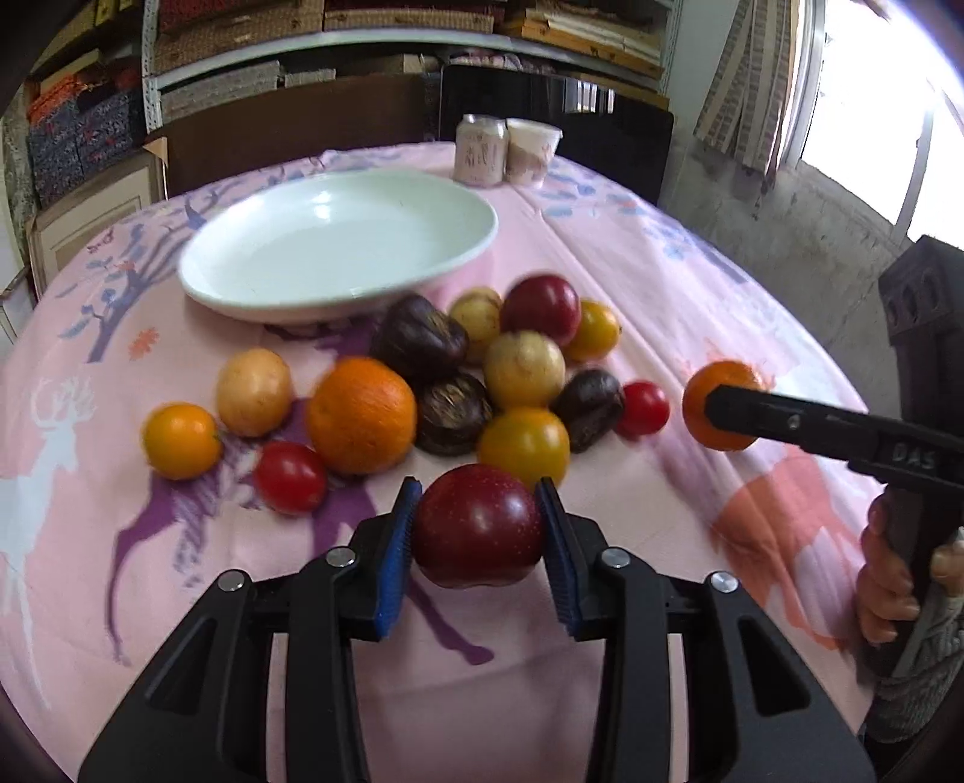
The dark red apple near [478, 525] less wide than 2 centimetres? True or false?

false

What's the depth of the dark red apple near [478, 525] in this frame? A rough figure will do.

The dark red apple near [478, 525] sits about 0.09 metres away.

